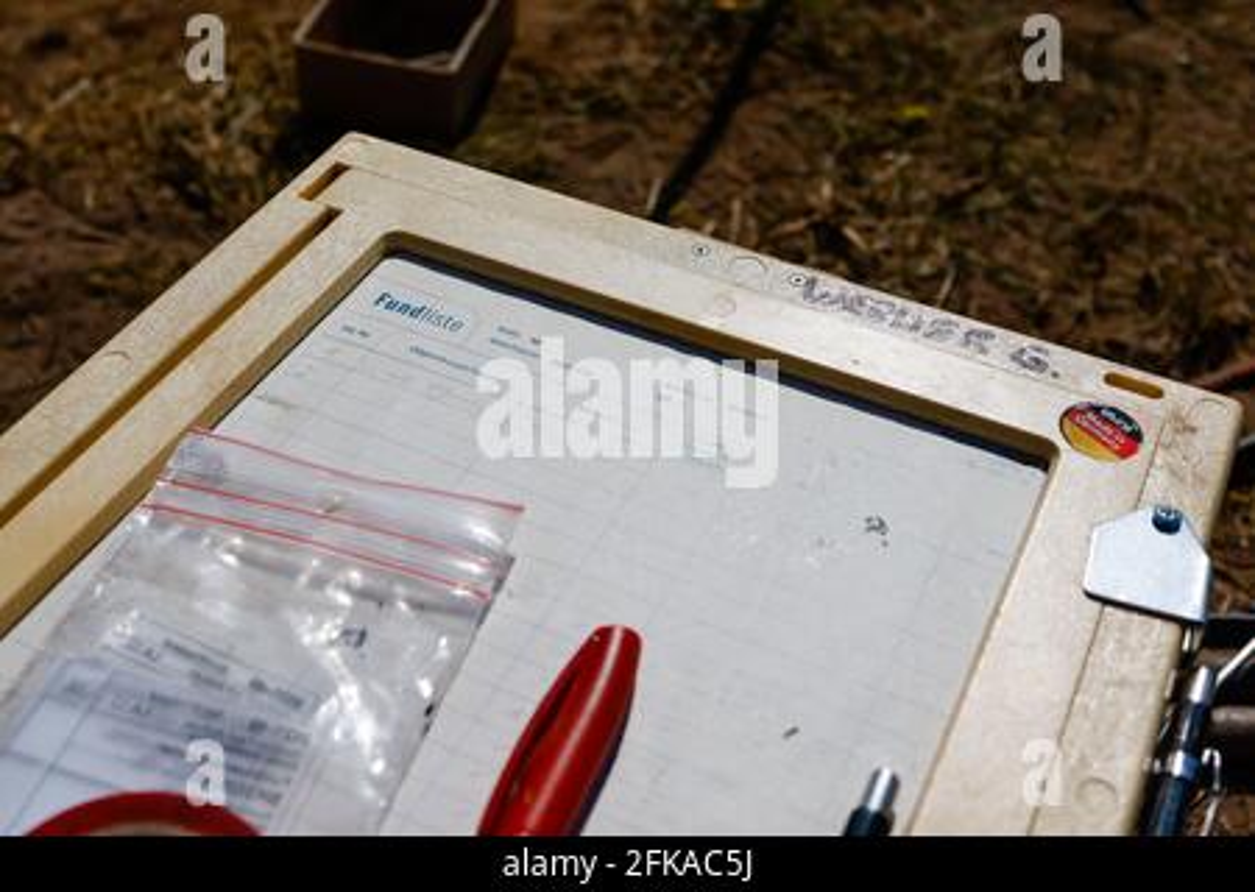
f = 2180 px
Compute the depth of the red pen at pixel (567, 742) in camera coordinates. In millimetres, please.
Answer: About 542 mm from the camera.
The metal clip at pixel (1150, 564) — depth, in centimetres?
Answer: 58.9 cm.
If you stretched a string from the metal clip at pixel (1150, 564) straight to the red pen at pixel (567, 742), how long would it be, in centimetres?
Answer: My estimate is 16.8 cm.
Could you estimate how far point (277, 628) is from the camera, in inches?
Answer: Approximately 22.4 in.
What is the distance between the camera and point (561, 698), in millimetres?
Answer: Approximately 554 mm.
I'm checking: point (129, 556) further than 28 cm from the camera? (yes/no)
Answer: Yes.
